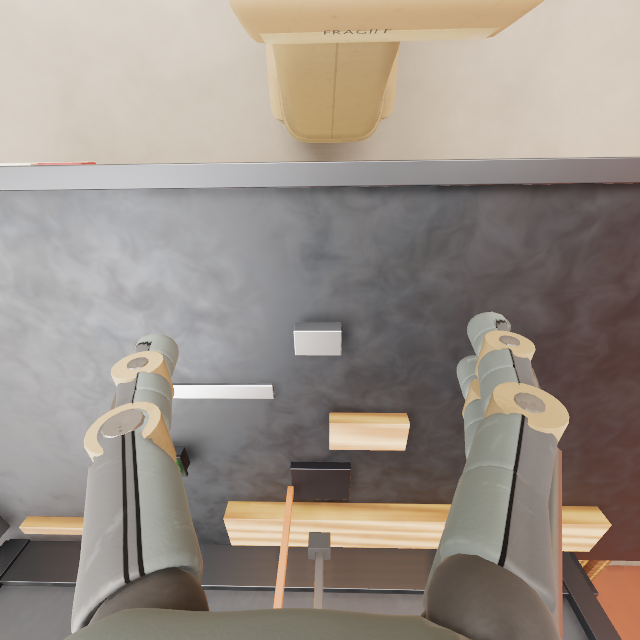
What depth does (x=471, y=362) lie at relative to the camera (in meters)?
0.115

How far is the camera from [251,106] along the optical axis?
1.063 m

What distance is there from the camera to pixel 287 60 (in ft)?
1.548

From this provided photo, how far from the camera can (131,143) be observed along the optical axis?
1.127 meters

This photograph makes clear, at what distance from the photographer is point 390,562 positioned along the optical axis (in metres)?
0.844

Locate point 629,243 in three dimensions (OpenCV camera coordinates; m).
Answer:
(0.456, -0.113, 0.436)

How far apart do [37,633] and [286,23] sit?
1.343 meters

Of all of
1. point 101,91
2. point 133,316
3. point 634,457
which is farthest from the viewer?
point 101,91

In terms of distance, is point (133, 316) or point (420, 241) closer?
point (420, 241)

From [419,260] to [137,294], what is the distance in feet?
1.513

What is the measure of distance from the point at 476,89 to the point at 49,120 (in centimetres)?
154.7

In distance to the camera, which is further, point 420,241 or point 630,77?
point 630,77

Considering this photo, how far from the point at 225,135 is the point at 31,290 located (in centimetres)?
89.6

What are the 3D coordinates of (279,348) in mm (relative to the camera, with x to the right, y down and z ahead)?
(-74, 52, 540)

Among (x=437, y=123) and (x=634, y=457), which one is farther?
(x=437, y=123)

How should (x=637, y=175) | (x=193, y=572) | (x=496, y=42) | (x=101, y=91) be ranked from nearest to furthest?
(x=193, y=572) < (x=637, y=175) < (x=496, y=42) < (x=101, y=91)

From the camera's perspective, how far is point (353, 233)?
1.435 ft

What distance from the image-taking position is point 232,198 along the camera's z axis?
41.7 centimetres

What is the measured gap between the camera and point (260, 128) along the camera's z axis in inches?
43.09

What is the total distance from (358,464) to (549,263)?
555 mm

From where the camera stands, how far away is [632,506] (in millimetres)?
753

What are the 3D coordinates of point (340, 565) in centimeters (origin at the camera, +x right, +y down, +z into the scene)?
(5.8, 69.6, 83.9)

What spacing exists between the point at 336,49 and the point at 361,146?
2.400ft
